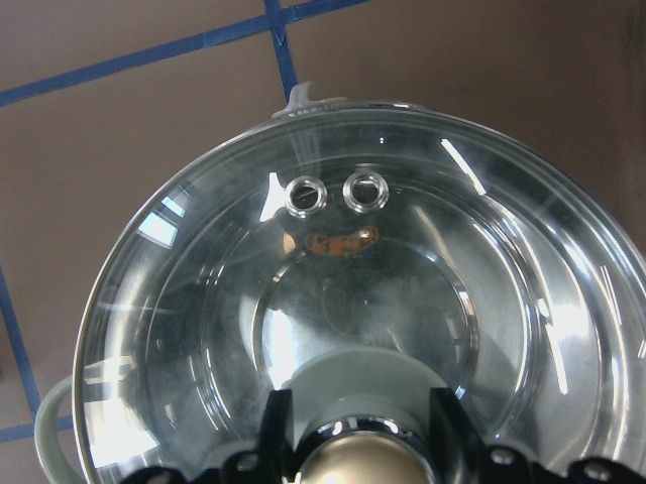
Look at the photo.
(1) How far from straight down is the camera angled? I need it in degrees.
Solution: 7
